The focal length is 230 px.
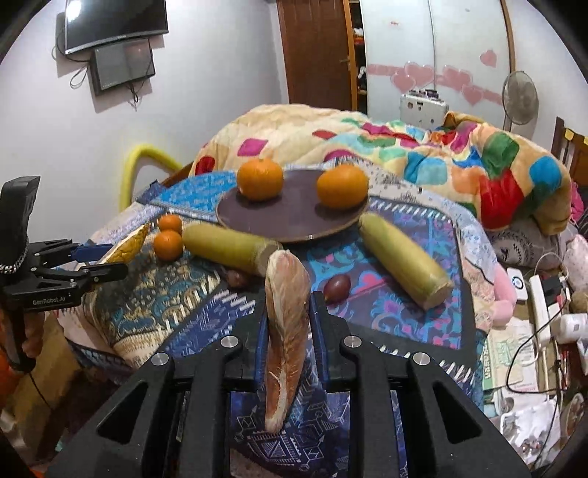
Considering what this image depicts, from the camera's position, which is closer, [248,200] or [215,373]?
[215,373]

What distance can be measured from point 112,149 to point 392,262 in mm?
1401

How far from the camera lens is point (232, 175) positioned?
41.8 centimetres

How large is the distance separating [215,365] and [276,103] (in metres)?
2.92

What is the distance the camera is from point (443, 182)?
1.424 feet

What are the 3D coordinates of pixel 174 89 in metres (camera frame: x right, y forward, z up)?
(-0.771, 1.143, 1.048)

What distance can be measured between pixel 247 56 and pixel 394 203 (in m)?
2.34

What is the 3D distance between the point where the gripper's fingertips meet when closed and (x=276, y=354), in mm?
34

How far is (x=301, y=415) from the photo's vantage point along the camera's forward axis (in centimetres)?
11.1

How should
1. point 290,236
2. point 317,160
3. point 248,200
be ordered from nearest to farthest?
point 290,236 → point 248,200 → point 317,160

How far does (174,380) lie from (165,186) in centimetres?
79.3

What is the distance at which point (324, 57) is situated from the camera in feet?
6.20

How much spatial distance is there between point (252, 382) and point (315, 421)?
0.08 meters

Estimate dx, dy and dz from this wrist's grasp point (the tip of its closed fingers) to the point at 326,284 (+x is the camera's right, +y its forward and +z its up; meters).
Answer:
(0.031, 0.053, 0.004)

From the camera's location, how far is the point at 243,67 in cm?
167.7

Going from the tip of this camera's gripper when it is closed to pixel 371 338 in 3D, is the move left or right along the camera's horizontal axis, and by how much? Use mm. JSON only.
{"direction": "right", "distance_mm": 61}

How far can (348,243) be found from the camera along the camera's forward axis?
235mm

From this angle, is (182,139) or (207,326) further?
(182,139)

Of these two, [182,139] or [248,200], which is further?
[182,139]

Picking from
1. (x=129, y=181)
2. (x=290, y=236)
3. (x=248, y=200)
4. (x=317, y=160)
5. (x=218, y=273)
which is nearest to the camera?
(x=218, y=273)

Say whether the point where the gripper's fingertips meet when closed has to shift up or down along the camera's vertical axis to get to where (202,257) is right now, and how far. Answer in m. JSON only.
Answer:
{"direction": "up", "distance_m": 0.022}

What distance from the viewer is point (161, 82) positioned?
103.0cm

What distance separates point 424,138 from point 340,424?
1.06m

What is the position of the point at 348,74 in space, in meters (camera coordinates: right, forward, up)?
(0.672, 1.918, 1.856)

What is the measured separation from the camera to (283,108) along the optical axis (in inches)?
32.41

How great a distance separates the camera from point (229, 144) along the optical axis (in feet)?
2.39

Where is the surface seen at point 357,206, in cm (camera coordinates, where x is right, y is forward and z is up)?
(8.3, 25.6, 4.4)
